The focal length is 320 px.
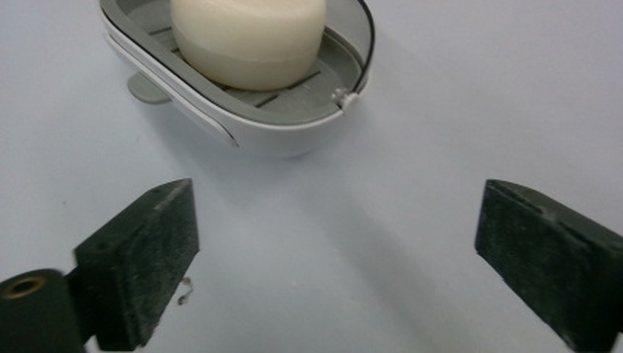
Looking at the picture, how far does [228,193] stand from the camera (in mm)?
170

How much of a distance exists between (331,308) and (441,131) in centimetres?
10.7

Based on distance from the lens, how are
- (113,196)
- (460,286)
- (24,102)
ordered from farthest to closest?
(24,102), (113,196), (460,286)

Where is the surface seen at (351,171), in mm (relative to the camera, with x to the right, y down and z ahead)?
(22, -3, 169)

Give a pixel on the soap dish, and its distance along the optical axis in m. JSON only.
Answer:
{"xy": [294, 128], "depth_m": 0.140}

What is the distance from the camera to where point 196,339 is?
14.9cm

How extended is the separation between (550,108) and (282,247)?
0.526ft

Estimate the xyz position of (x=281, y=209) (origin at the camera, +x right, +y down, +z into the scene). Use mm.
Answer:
(-15, 17, 165)

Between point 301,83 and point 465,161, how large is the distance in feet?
0.316

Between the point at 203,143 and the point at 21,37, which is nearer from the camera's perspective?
the point at 203,143

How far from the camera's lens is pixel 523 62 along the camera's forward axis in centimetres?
18.0

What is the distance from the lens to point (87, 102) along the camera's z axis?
19.7 centimetres

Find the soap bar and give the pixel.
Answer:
(251, 36)

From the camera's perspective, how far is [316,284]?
153 mm

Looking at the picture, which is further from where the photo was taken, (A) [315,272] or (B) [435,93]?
(B) [435,93]

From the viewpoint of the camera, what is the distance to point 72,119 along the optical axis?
194mm

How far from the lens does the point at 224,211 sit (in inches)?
6.60

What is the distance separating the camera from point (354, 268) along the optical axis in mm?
153
